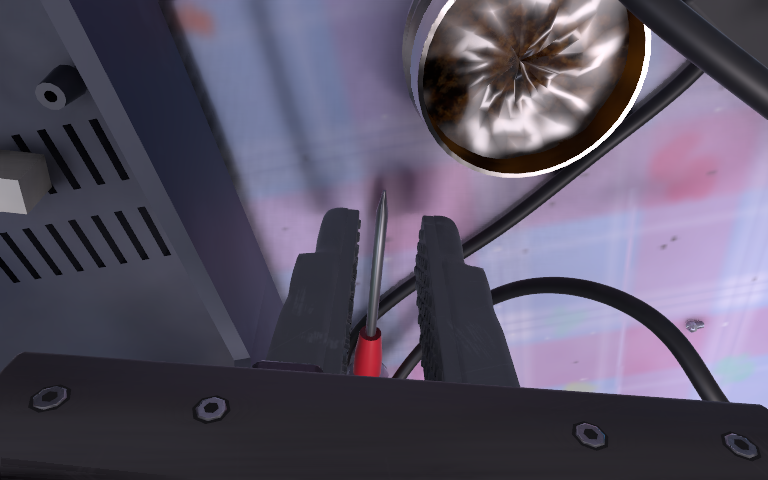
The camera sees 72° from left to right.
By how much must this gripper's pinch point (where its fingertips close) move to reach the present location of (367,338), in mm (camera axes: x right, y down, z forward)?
(-8, 38, 37)

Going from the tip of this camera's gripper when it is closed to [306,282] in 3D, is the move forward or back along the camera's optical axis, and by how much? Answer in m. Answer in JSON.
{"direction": "back", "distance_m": 0.044}

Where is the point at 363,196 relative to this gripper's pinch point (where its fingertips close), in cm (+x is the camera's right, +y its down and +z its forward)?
(-0.8, -1.5, 1.4)

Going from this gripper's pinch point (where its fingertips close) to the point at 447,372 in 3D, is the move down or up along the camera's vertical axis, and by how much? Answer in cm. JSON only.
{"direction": "down", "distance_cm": 2.5}

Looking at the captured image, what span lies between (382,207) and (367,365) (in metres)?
0.071

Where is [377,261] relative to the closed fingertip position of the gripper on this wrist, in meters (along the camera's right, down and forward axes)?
(-0.004, 0.007, 0.016)

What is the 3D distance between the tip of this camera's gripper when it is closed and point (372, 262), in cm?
2.0

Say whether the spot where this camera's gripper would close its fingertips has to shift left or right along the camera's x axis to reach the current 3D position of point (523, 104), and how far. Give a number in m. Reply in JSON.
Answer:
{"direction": "right", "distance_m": 0.035}

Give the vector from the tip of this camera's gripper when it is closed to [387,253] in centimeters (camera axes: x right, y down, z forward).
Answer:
(0.0, 0.5, 2.9)

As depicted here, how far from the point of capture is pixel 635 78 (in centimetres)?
12.6

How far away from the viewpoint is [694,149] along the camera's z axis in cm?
17.3

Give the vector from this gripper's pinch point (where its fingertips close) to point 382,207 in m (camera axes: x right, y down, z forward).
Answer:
(-0.002, -0.010, 0.004)

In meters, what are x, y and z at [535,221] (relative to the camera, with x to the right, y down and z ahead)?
(0.054, -0.007, 0.187)

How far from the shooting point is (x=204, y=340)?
20.2 centimetres

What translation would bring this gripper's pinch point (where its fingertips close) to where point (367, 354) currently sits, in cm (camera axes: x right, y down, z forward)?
(-0.8, 4.4, 4.0)

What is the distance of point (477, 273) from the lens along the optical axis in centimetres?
13.0

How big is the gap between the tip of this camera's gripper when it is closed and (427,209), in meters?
0.025

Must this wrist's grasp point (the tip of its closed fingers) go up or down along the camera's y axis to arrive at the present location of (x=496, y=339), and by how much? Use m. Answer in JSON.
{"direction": "down", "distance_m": 0.020}
